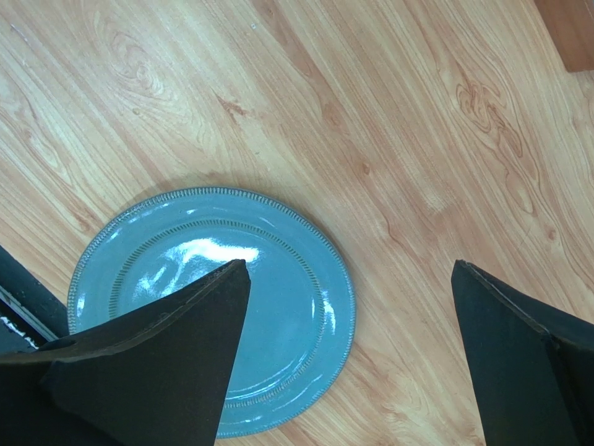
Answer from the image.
* **L/R offset from the fingertips to the grey-blue plate at pixel (301,246):** left by 0.040 m
* **claw tip to the wooden tray at pixel (579,37) distance:** 0.265 m
* **remaining gripper advance to the grey-blue plate at pixel (301,246):** 0.102 m
